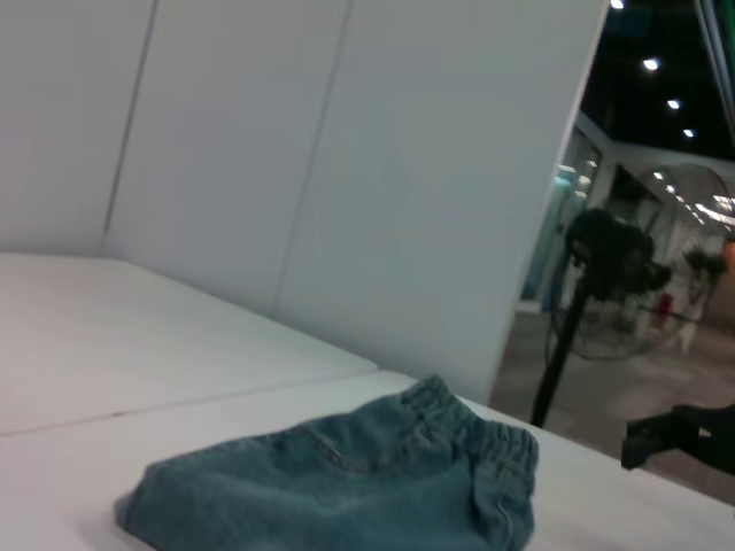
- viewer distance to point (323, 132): 113 centimeters.
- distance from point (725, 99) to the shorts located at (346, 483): 456 centimeters.
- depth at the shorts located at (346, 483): 49 centimeters.
